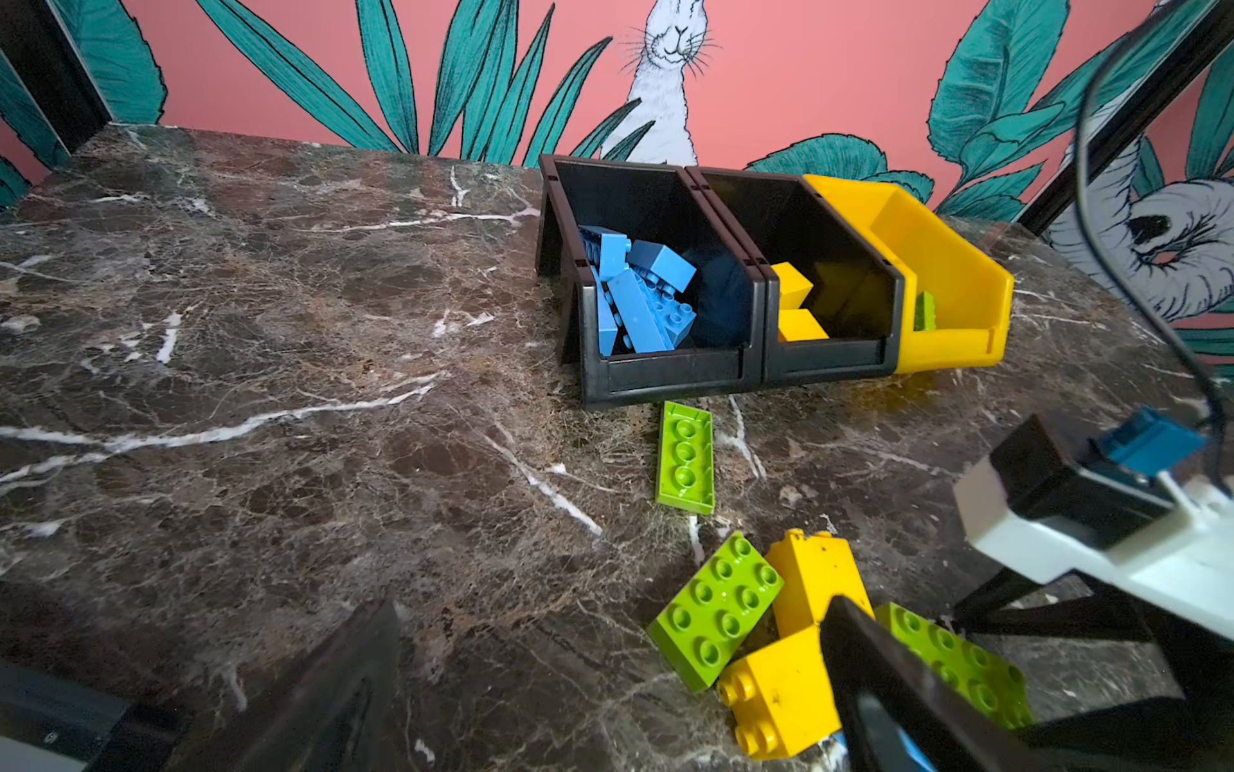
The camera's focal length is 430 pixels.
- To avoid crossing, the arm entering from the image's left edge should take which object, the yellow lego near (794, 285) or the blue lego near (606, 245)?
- the blue lego
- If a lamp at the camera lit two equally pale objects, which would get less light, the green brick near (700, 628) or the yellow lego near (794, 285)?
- the yellow lego
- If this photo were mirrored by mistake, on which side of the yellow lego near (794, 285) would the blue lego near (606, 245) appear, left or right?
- right
